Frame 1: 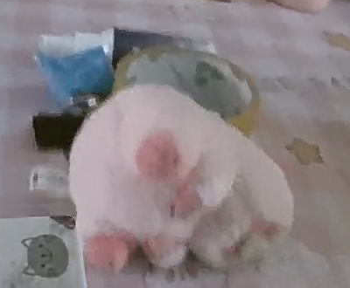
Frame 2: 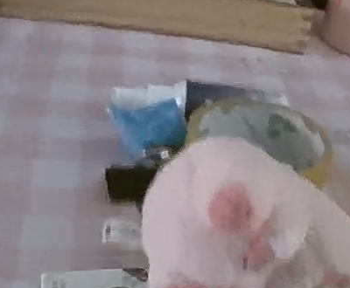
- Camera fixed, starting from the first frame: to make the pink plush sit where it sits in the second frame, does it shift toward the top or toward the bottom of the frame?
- toward the bottom
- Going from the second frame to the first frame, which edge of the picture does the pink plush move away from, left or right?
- right
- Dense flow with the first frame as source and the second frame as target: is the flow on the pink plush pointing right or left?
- right
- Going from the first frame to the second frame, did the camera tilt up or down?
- up
